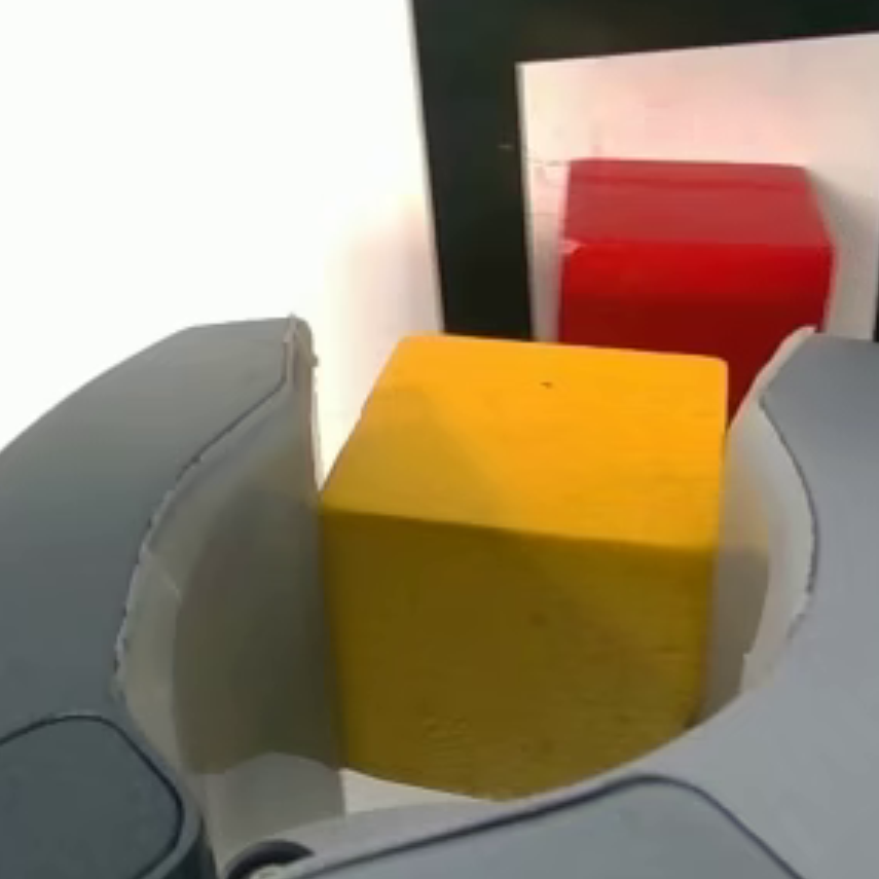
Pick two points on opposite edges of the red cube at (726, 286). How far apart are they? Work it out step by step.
Real size ~ 3.9 cm
Endpoints: (563, 278), (828, 292)
Apparent size = sqrt((828 - 563)**2 + (292 - 278)**2) = 265 px
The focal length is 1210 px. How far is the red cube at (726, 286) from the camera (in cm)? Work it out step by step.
Distance from the camera = focal length * real size / apparent size = 1210 * 3.9 / 265 = 17.8 cm
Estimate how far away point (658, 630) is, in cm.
11.2
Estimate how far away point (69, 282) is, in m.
0.25
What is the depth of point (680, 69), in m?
0.20
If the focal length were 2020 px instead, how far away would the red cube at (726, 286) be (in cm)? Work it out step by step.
Distance from the camera = focal length * real size / apparent size = 2020 * 3.9 / 265 = 29.7 cm
